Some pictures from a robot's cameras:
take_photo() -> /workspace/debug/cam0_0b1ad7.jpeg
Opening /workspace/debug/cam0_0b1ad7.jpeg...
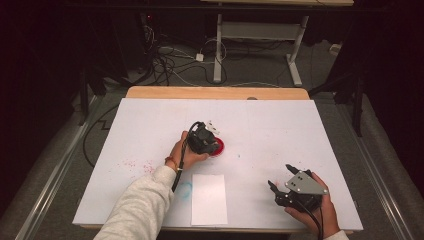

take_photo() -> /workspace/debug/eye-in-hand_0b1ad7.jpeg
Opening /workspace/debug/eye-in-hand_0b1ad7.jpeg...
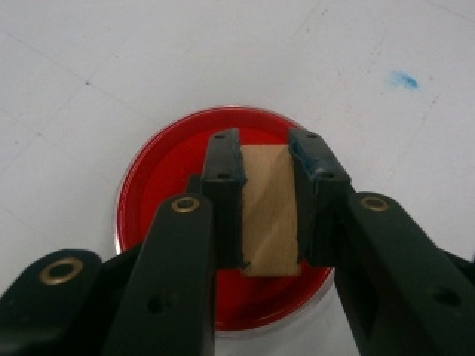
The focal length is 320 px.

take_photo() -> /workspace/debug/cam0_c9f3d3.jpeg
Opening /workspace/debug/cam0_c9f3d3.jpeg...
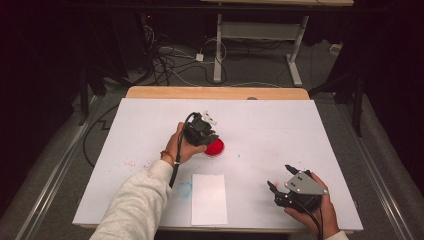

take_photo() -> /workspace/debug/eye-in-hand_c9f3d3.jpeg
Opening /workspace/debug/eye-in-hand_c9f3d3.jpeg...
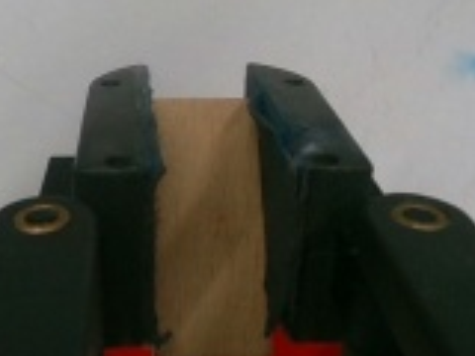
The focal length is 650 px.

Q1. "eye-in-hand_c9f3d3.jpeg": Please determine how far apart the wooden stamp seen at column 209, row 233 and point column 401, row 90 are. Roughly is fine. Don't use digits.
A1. Ten centimetres.

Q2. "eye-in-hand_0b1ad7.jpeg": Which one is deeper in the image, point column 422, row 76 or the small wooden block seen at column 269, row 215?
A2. Point column 422, row 76.

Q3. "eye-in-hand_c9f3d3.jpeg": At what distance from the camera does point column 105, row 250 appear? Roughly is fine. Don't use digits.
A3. Eight centimetres.

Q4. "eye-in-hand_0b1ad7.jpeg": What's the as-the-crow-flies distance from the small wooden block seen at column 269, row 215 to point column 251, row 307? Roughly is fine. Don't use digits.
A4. Three centimetres.

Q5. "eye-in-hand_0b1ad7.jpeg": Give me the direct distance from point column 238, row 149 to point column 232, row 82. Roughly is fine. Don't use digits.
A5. Six centimetres.

